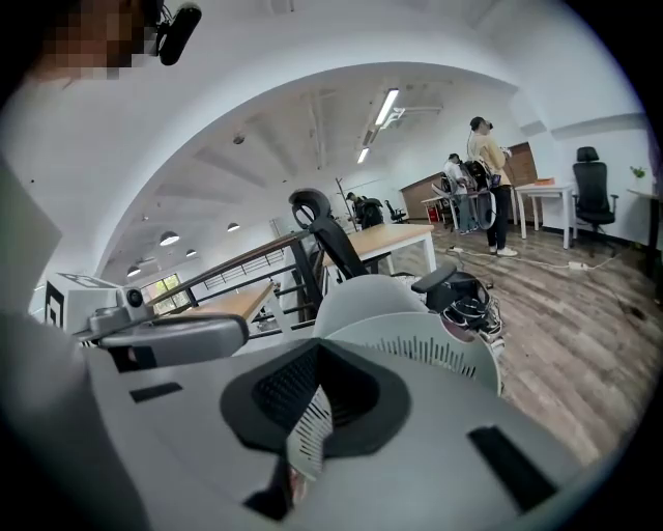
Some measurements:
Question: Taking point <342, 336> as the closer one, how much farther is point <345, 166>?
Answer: 16.1 ft

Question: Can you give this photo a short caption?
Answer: Wide-angle view of a bright, busy workspace

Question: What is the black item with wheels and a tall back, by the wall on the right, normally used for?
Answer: It is an office chair, used for sitting at a desk.

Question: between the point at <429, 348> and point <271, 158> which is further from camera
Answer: Point <271, 158>

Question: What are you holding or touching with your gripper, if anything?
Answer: I can't tell for sure, but a pale, slotted piece shows at the dark opening in the middle of my gripper.

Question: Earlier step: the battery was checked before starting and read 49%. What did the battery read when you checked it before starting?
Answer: The battery read 49%.

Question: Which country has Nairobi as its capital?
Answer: Kenya

